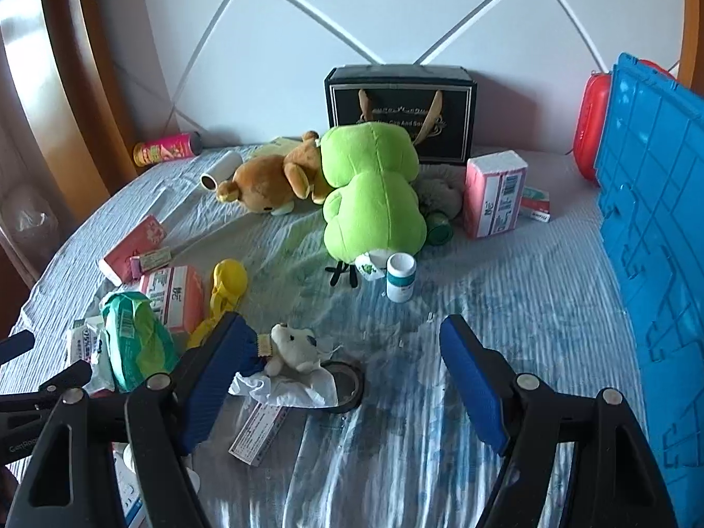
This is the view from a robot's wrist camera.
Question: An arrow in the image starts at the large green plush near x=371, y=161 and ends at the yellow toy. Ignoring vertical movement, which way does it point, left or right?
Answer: Left

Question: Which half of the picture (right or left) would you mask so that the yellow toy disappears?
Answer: Left

